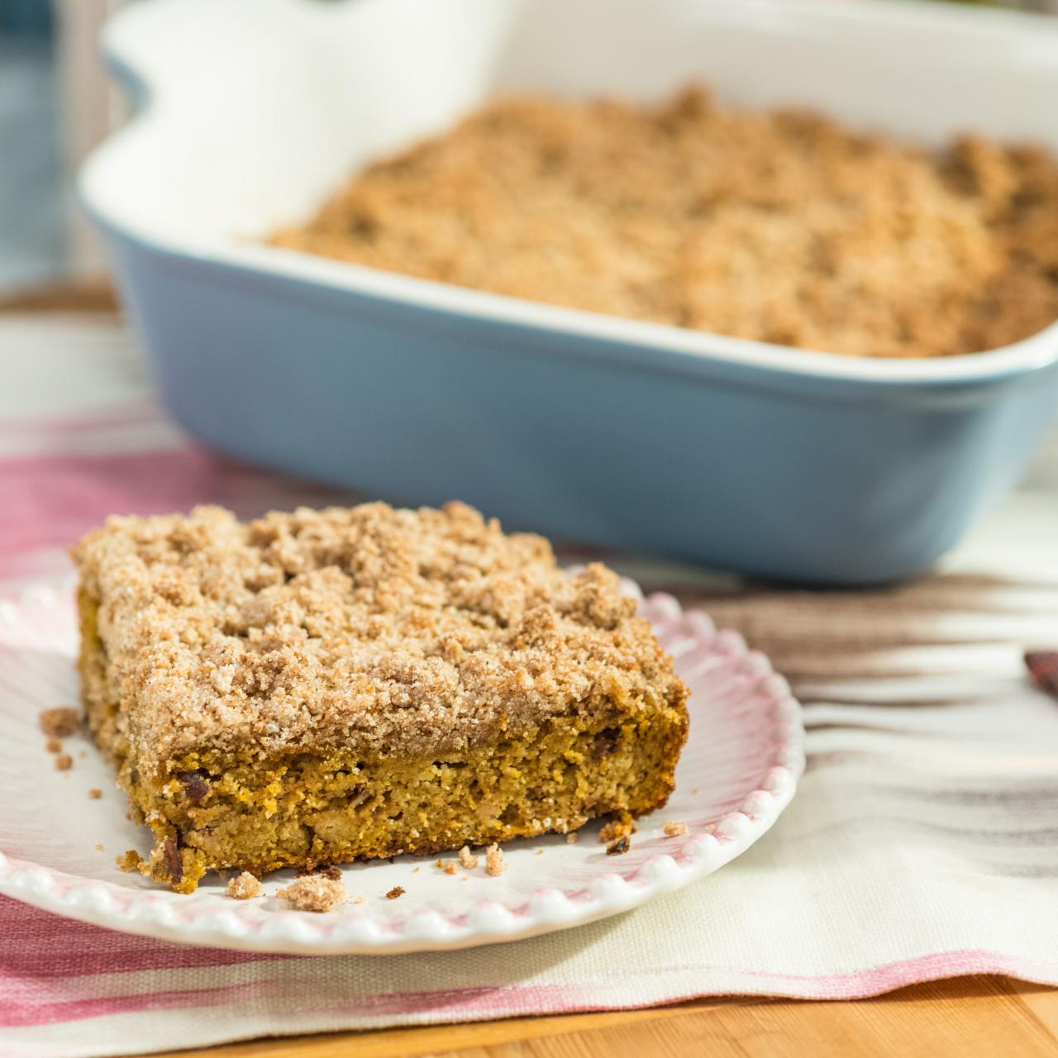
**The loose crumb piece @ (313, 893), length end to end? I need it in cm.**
About 1 cm.

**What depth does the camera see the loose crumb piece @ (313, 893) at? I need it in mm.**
Around 326 mm.

